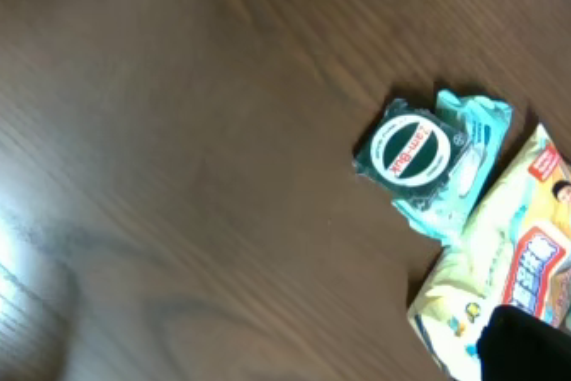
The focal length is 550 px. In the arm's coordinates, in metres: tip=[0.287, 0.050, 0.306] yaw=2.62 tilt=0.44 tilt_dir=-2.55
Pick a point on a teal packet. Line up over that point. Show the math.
Teal packet: at (474, 114)
Where the gripper would land: (117, 161)
Offset right in the picture ≈ 0.267 m
Offset up in the picture ≈ 0.038 m
Picture right, in the arm's axes = (cos(yaw), sin(yaw)) = (cos(2.62), sin(2.62)) = (-0.867, 0.498)
Picture up, in the arm's axes = (-sin(yaw), cos(yaw)) = (-0.498, -0.867)
Move = offset right · picture right + offset up · picture up = 0.267 · (-0.867, 0.498) + 0.038 · (-0.498, -0.867) = (-0.250, 0.100) m
Target = tip + move = (0.287, 0.050) + (-0.250, 0.100) = (0.037, 0.150) m
Distance to move = √((-0.250)² + 0.100²) = 0.269 m
Lined up already (within 0.02 m)? 0.269 ≥ 0.02, so no
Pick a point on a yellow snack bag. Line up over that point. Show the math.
Yellow snack bag: at (542, 221)
Where the gripper would land: (117, 161)
Offset right in the picture ≈ 0.331 m
Offset up in the picture ≈ -0.046 m
Picture right, in the arm's axes = (cos(yaw), sin(yaw)) = (cos(2.62), sin(2.62)) = (-0.867, 0.498)
Picture up, in the arm's axes = (-sin(yaw), cos(yaw)) = (-0.498, -0.867)
Move = offset right · picture right + offset up · picture up = 0.331 · (-0.867, 0.498) + (-0.046) · (-0.498, -0.867) = (-0.264, 0.205) m
Target = tip + move = (0.287, 0.050) + (-0.264, 0.205) = (0.023, 0.255) m
Distance to move = √((-0.264)² + 0.205²) = 0.334 m
Lined up already (within 0.02 m)? 0.334 ≥ 0.02, so no
